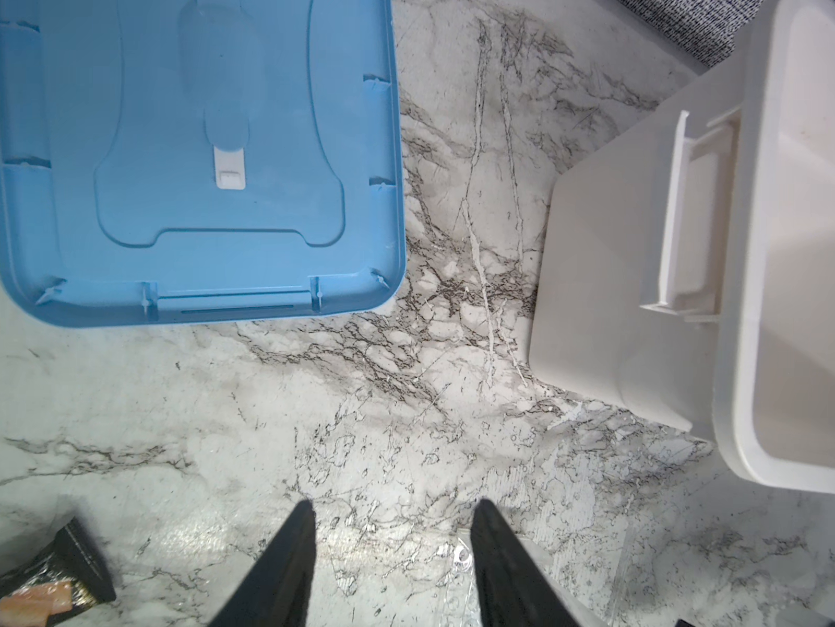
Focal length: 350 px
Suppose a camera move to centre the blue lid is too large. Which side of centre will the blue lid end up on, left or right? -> right
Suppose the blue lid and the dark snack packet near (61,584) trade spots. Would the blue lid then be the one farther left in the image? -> yes
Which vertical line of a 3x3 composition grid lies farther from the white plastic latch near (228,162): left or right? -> right
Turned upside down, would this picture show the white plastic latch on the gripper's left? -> no
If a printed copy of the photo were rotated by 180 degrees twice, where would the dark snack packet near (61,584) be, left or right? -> left
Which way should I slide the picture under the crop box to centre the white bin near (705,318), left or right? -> left
